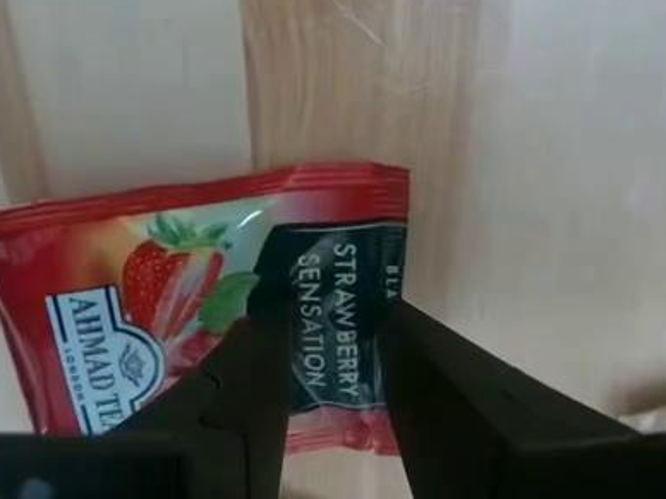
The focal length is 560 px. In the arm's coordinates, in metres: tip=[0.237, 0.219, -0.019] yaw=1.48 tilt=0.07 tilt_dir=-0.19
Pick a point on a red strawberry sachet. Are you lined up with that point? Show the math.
Red strawberry sachet: at (141, 304)
Going straight down, the gripper lands at: (333, 314)
Gap right in the picture ≈ -0.034 m
Gap up in the picture ≈ 0.009 m
Picture right, in the arm's axes = (cos(yaw), sin(yaw)) = (cos(1.48), sin(1.48)) = (0.091, 0.996)
Picture up, in the arm's axes = (-sin(yaw), cos(yaw)) = (-0.996, 0.091)
Move = gap right × picture right + gap up × picture up = -0.034 × (0.091, 0.996) + 0.009 × (-0.996, 0.091) = (-0.012, -0.033) m
New position = tip + move = (0.237, 0.219) + (-0.012, -0.033) = (0.225, 0.186) m
Length of the move = √((-0.012)² + (-0.033)²) = 0.035 m
Lined up (within 0.02 m)? 0.035 ≥ 0.02, so no
